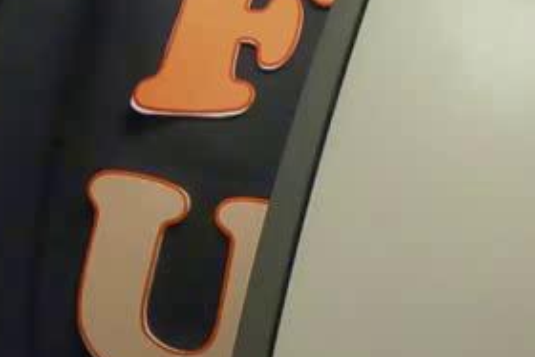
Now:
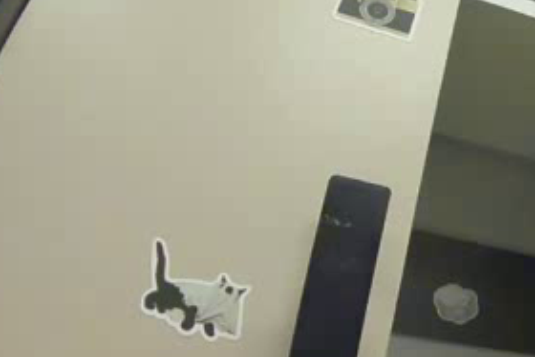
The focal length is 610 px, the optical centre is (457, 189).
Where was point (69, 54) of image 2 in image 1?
[433, 79]
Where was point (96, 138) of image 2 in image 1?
[487, 173]
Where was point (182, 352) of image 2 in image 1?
out of view
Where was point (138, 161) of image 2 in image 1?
out of view
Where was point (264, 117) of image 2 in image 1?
out of view
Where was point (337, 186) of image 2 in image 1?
out of view
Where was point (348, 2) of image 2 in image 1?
out of view
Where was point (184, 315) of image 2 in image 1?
out of view
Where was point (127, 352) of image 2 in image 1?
out of view
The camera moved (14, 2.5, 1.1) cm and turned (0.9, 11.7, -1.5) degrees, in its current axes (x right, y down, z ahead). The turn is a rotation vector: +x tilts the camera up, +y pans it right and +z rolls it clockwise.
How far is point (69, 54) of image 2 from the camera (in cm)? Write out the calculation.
In image 1: (433, 79)
Lens distortion: too large to triangulate
Depth by eye ≈ 27.7 cm
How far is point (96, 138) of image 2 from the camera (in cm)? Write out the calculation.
In image 1: (487, 173)
Lens distortion: too large to triangulate
Depth by eye ≈ 27.3 cm
